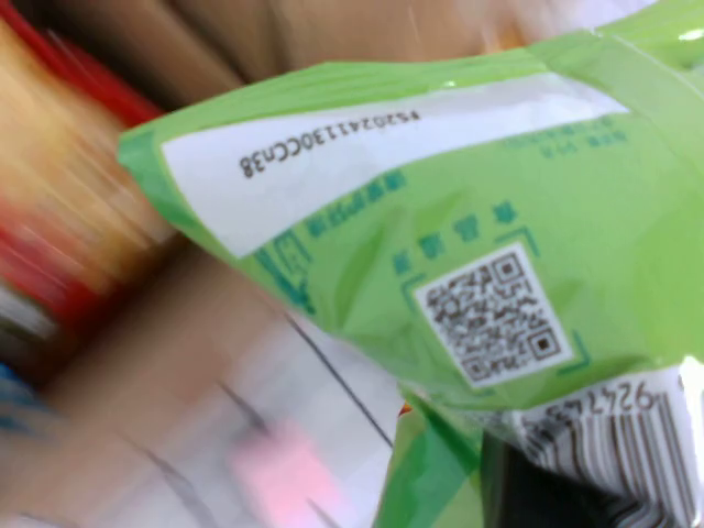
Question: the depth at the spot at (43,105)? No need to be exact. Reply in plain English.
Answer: 28 cm or so.

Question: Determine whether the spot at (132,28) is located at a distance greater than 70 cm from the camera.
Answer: no

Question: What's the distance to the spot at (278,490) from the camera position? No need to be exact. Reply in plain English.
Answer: The camera is 33 cm from the spot at (278,490).

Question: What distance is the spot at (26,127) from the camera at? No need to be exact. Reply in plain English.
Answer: Roughly 27 cm from the viewpoint.

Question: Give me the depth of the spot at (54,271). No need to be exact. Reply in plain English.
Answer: It's 25 cm away.

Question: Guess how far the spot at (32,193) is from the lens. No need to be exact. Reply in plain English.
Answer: It's about 26 cm away.

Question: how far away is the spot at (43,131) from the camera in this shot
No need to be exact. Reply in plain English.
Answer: Looks like 27 cm.

